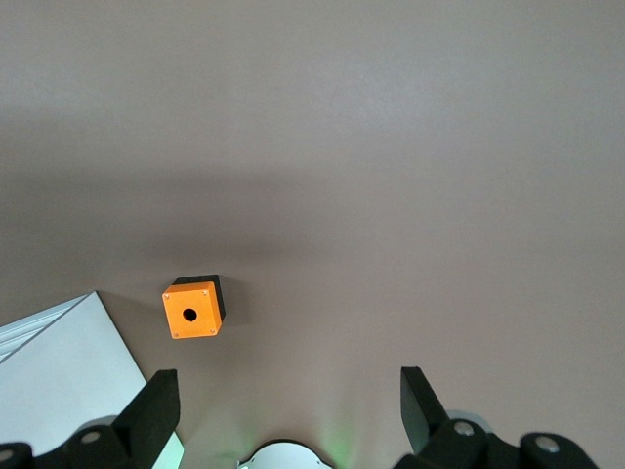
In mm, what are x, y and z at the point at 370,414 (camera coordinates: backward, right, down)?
(-702, 104, 334)

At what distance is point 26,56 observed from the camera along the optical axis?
1.756 ft

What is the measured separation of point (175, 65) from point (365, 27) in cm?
27.4

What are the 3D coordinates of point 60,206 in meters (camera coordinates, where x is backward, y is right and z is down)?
(-0.596, -0.405, -0.047)

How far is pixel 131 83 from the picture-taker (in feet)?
1.78

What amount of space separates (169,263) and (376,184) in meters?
0.36

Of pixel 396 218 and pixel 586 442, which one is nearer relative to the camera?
pixel 396 218

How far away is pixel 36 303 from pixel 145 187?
0.961 ft

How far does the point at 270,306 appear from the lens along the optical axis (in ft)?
2.10

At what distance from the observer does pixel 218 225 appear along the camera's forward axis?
1.976 ft

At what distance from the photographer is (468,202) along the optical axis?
23.13 inches

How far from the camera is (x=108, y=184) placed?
0.58m

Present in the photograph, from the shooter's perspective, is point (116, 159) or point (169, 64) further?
point (116, 159)

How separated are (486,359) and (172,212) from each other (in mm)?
593

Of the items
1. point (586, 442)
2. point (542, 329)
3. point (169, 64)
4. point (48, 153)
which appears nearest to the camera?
point (169, 64)

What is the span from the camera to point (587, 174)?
573mm

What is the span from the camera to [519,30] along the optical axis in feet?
1.70
